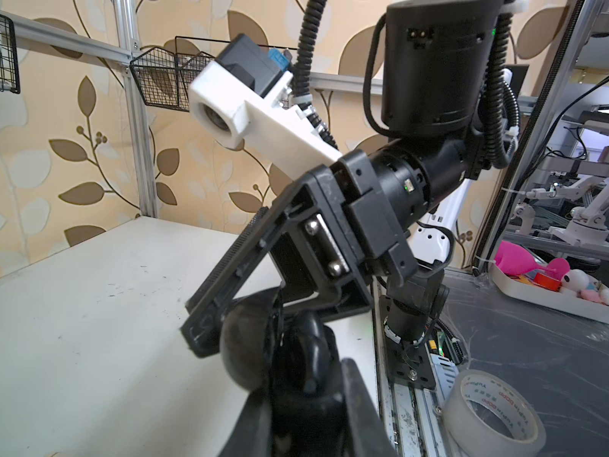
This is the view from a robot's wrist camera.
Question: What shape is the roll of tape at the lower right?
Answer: A round, hollow ring

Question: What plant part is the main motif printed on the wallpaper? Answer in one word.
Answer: Leaves

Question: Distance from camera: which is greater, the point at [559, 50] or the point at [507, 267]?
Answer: The point at [507, 267].

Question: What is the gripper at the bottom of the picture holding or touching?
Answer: A dark, rounded object

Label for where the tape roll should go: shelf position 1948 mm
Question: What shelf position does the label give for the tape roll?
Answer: 1948 mm

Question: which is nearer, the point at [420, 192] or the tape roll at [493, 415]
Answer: The point at [420, 192].

